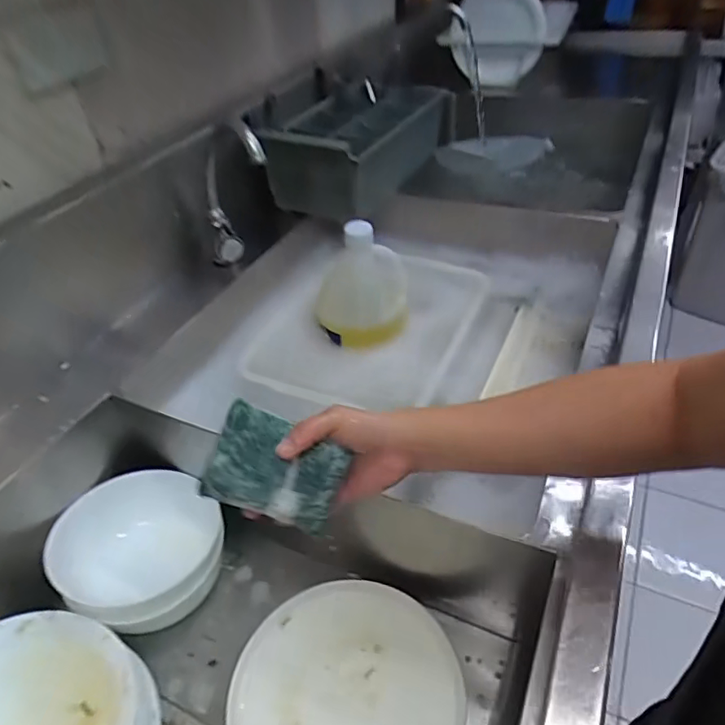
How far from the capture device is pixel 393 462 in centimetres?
44.4

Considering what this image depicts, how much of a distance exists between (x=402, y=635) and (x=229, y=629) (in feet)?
0.677

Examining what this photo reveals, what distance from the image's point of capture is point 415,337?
847 millimetres

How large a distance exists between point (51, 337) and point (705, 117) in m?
1.894

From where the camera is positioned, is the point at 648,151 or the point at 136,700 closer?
the point at 136,700

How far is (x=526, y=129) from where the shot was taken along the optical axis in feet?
4.418

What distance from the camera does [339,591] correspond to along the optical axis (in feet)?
2.075

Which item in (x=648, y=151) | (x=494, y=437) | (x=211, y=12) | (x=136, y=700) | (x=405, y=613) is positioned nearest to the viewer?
(x=494, y=437)

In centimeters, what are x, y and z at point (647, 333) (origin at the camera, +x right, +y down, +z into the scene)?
(38.1, -3.9, 74.2)

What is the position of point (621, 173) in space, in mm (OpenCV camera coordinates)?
(574, -417, 1228)

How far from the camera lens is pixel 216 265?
0.868 meters

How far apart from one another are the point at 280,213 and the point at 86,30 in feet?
1.186

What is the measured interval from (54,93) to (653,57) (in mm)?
1469

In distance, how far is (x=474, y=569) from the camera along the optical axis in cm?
61.3

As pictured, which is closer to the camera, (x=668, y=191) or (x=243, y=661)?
(x=243, y=661)

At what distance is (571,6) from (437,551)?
4.700 ft

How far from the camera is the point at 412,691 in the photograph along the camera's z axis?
568mm

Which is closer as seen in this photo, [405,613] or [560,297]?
[405,613]

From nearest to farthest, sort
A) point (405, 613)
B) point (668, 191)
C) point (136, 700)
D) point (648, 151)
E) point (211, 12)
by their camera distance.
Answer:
point (136, 700) < point (405, 613) < point (211, 12) < point (668, 191) < point (648, 151)

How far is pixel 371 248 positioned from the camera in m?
0.806

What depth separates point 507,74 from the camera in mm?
1287

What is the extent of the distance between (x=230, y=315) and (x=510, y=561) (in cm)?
52.0

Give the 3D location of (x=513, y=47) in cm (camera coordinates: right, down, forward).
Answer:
(33.2, -69.2, 122.0)
